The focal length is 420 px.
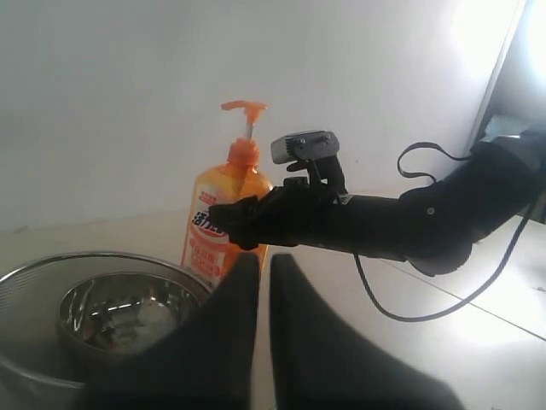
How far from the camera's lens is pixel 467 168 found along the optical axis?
0.349 meters

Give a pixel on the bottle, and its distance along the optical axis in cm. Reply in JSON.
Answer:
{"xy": [227, 193], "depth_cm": 48.5}

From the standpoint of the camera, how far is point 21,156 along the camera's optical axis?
0.598m

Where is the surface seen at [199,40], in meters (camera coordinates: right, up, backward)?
(-0.125, 0.254, -0.736)

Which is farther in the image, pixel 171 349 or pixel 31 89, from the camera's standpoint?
pixel 31 89

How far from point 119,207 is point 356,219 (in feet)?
1.658

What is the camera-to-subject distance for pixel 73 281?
453mm

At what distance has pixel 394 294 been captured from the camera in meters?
0.748

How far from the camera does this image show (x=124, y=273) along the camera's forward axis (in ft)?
1.538

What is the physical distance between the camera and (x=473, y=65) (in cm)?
169.0

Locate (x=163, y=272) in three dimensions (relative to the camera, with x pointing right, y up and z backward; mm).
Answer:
(-125, -100, -490)

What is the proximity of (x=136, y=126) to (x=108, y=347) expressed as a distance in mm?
401

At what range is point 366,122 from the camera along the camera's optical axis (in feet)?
4.160

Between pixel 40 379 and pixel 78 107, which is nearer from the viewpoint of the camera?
pixel 40 379

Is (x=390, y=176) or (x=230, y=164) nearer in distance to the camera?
(x=230, y=164)

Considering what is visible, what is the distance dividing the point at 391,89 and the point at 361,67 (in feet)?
0.672

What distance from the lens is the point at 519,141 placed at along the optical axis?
33.3cm

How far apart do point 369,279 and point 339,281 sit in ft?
0.247
